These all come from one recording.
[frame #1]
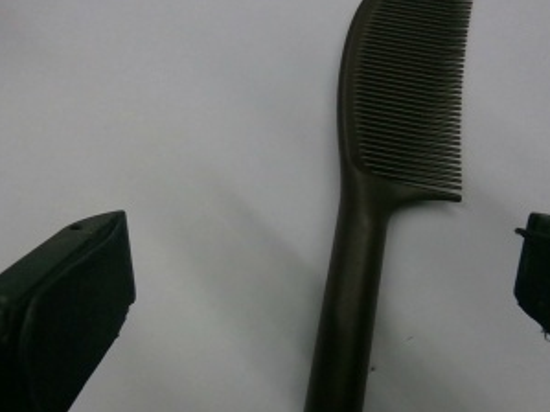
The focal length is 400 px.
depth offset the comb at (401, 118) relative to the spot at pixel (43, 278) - 10cm
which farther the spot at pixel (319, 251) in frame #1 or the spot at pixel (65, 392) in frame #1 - the spot at pixel (319, 251) in frame #1
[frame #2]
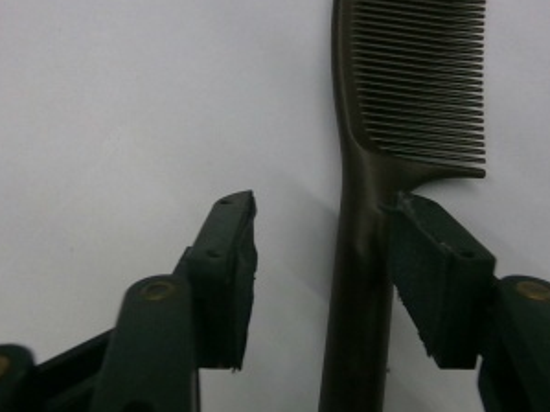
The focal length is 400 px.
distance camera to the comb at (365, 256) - 10cm
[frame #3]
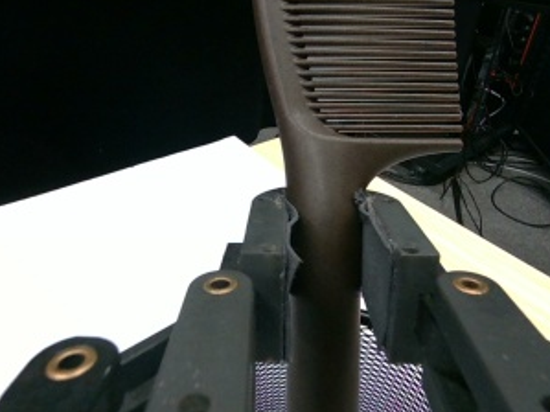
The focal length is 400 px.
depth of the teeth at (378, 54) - 10cm
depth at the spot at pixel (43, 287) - 28cm
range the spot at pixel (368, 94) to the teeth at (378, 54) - 1cm
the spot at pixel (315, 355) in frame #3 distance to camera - 10cm
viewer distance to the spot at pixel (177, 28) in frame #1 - 19cm
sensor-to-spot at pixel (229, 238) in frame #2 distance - 8cm
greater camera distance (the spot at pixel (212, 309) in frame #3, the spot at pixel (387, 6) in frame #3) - the spot at pixel (387, 6) in frame #3
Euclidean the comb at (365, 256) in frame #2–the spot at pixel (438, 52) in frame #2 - 8cm
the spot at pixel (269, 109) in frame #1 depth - 17cm
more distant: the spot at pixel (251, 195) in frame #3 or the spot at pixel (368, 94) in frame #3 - the spot at pixel (251, 195) in frame #3
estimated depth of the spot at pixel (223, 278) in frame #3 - 7cm
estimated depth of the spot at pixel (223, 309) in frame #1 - 15cm
